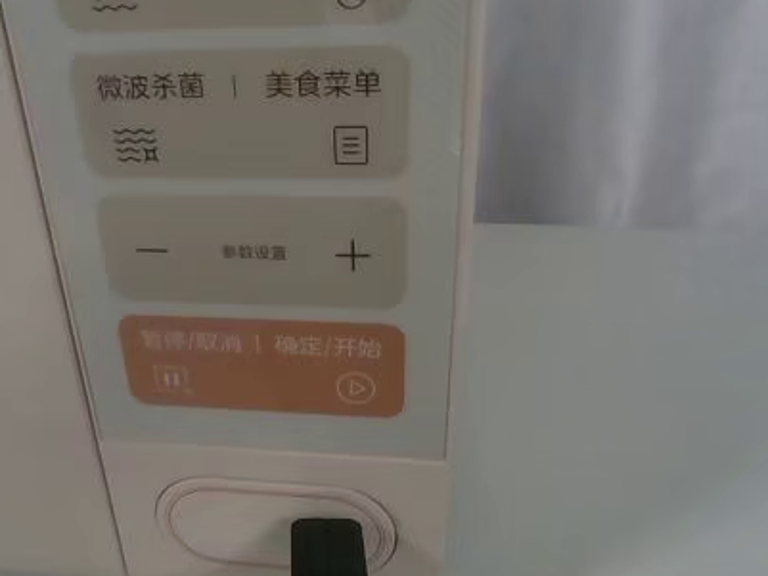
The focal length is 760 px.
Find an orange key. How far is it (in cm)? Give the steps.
Position in the image: (261, 366)
Opposite edges: (125, 356), (404, 372)
Size in pixels = √((404 − 125)² + (372 − 356)²) = 279 px
Actual size ≈ 5.8 cm
Depth = focal length × actual size ÷ size in pixels = 760 × 5.8 ÷ 279 = 15.8 cm
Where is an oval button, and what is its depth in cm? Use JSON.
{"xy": [223, 521], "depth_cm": 17.9}
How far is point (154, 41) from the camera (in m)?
0.12
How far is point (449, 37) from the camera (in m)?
0.12
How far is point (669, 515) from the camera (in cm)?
23.0
